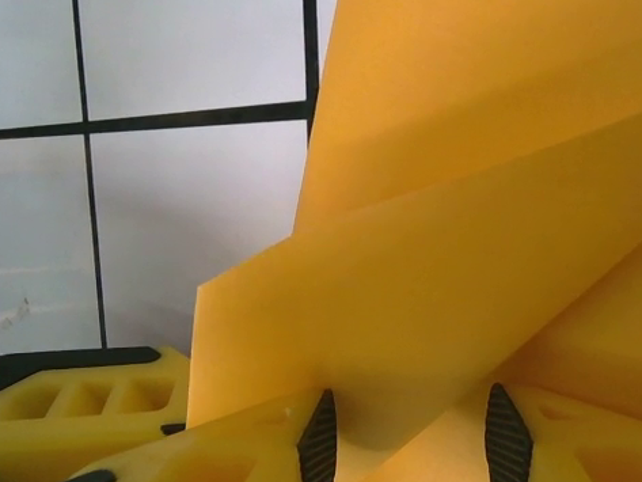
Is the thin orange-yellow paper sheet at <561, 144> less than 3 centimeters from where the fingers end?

No.

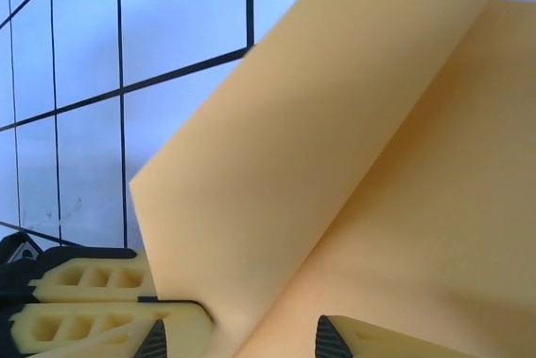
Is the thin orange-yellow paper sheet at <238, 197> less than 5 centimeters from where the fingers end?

Yes.

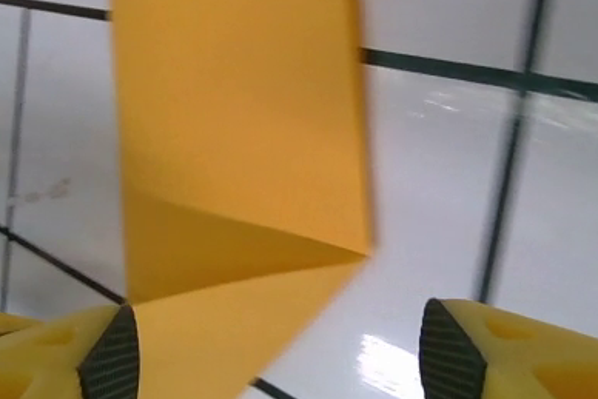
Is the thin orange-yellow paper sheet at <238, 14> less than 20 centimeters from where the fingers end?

Yes.

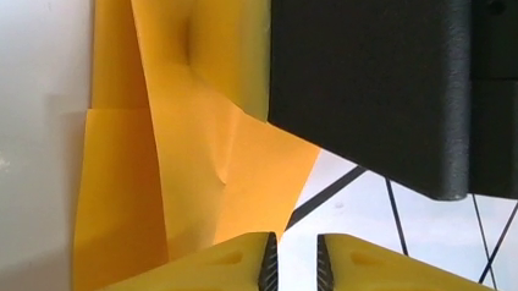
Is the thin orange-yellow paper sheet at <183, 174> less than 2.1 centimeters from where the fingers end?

No.

